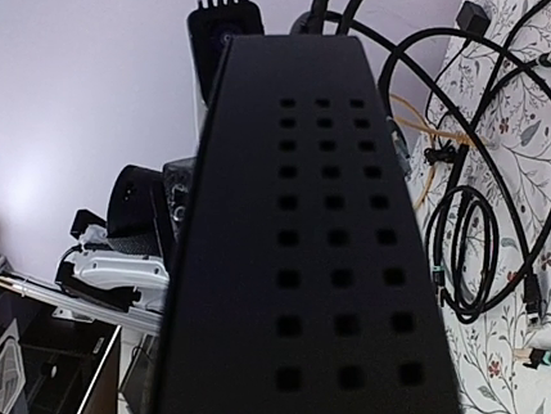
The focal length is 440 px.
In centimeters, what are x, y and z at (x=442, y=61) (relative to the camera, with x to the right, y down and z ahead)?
(26.7, -23.2, 63.8)

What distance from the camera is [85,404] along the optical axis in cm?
460.0

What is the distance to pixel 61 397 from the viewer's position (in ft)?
15.737

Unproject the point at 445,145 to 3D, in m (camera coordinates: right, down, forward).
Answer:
(0.217, -0.077, 0.529)

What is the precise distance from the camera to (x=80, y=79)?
0.673 m

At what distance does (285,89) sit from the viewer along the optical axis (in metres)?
0.067

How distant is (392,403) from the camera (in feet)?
0.120

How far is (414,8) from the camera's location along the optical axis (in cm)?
60.8

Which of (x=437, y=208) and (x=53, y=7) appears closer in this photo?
(x=437, y=208)

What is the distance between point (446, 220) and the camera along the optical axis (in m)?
0.481

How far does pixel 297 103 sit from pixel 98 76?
70.6cm

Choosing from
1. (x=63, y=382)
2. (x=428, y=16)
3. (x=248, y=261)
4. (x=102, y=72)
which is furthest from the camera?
(x=63, y=382)

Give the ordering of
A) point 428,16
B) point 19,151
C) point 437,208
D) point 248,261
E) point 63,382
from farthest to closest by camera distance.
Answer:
point 63,382
point 19,151
point 428,16
point 437,208
point 248,261

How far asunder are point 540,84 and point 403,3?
1.125ft

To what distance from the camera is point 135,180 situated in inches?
10.78

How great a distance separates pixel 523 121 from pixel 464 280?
6.74 inches

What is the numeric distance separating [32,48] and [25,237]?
389 millimetres

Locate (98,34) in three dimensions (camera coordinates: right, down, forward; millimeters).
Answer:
(-294, -279, 640)

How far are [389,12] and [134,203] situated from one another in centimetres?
52.6

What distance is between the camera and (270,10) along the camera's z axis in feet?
2.031

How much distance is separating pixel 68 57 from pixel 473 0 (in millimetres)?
645

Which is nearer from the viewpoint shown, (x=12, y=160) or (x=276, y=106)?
(x=276, y=106)

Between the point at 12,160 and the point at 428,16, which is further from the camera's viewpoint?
the point at 12,160
